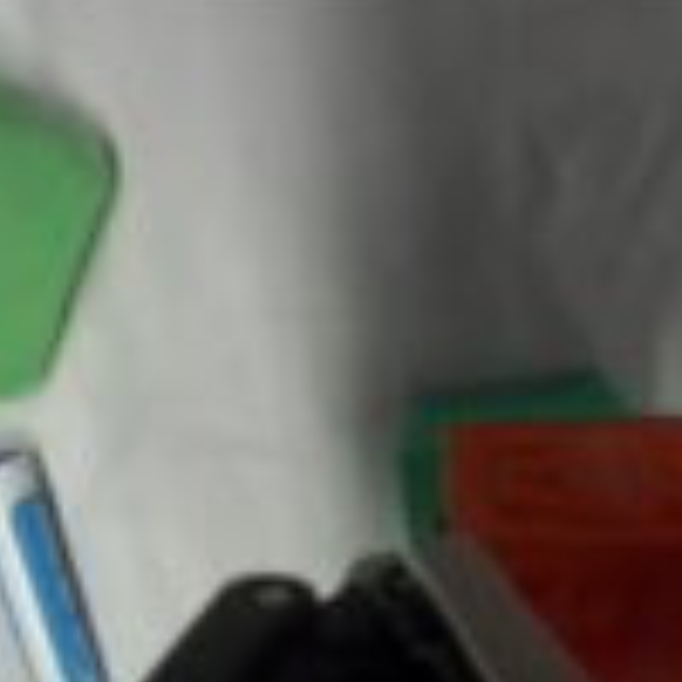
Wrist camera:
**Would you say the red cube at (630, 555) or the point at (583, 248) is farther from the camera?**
point at (583, 248)

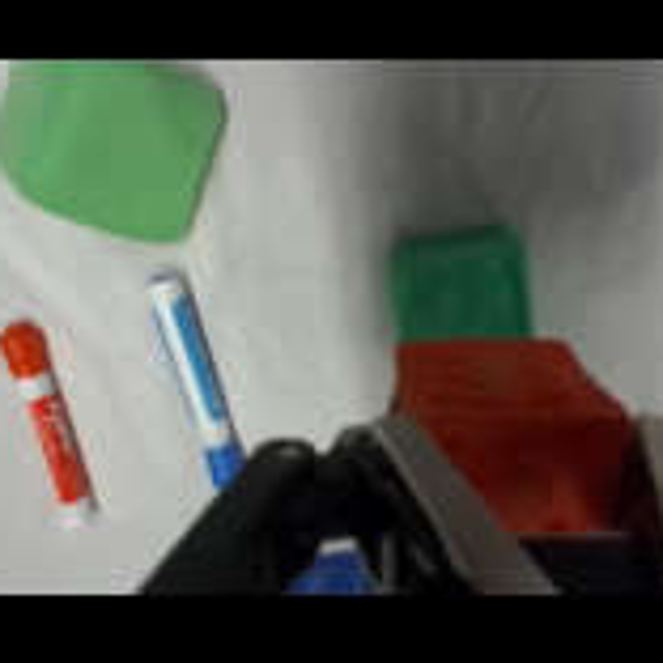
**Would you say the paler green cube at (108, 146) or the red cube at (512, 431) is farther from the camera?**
paler green cube

